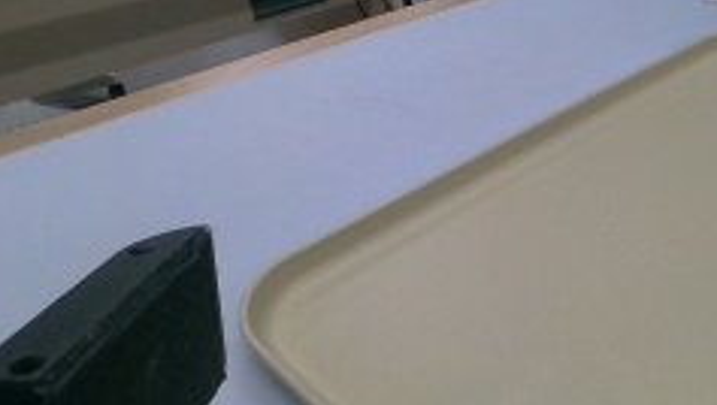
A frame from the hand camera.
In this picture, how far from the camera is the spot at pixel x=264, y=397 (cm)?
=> Roughly 21.3 centimetres from the viewpoint.
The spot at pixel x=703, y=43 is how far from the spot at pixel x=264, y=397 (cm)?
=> Close to 34.8 centimetres.
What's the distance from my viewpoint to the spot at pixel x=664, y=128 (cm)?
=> Close to 32.3 centimetres.
